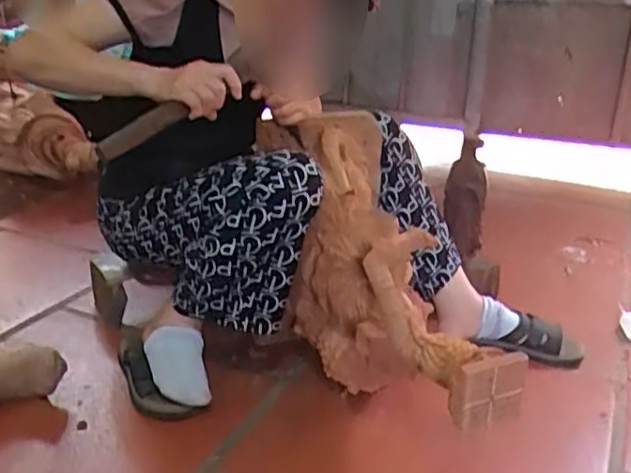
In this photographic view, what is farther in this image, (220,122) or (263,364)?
(263,364)

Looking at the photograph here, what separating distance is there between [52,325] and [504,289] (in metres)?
0.885

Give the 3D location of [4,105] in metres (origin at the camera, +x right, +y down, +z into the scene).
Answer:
(-0.872, -0.367, 1.876)

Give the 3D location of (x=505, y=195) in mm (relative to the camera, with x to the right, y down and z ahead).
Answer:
(501, -108, 1763)

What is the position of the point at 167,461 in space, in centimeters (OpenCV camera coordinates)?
(-24.2, 36.8, 109.5)

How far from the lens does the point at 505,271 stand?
1.391 metres

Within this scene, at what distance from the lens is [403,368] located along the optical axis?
914 mm

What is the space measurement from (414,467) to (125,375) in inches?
19.48

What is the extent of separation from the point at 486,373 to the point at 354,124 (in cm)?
49.5

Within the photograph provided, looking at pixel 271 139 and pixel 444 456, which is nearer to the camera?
pixel 444 456

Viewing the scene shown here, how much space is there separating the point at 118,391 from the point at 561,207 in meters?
1.280

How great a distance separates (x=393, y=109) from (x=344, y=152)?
1.534m

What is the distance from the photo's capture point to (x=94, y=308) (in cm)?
129.4

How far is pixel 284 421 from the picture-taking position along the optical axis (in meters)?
1.057

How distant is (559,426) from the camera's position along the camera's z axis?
1.003m

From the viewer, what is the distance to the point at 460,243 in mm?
1357

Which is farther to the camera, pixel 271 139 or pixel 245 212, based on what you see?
pixel 271 139

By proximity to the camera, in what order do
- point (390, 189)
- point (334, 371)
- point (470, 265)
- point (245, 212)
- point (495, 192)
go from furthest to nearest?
point (495, 192), point (470, 265), point (390, 189), point (334, 371), point (245, 212)

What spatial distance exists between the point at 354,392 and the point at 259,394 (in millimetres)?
173

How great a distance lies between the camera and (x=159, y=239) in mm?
1086

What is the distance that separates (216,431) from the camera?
3.666ft

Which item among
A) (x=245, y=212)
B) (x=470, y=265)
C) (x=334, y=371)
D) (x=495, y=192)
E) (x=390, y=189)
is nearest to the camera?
(x=245, y=212)

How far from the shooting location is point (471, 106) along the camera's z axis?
2344 millimetres
